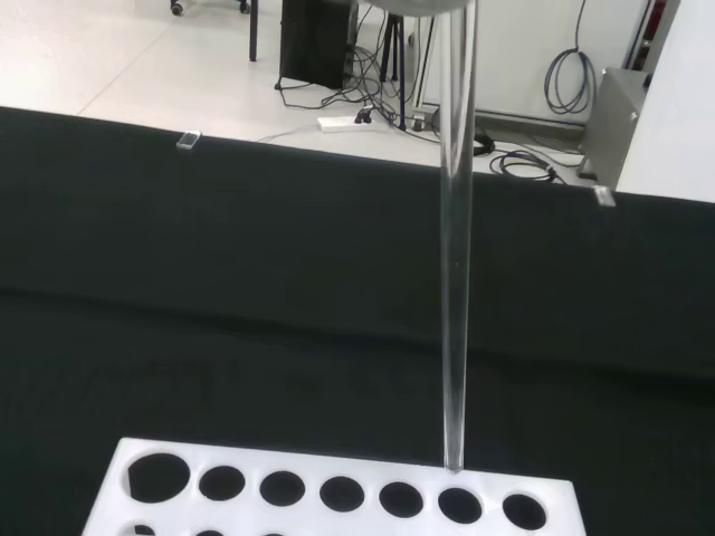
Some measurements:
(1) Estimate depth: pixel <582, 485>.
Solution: Approx. 46.1 cm.
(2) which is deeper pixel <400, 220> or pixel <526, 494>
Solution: Pixel <400, 220>.
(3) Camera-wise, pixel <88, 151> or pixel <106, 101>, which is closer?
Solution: Pixel <88, 151>.
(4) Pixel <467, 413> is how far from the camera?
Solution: Approx. 50.1 cm.
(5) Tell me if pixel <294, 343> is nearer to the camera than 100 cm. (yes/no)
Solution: Yes.
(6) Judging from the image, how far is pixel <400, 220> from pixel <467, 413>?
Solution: Approx. 27.2 cm.
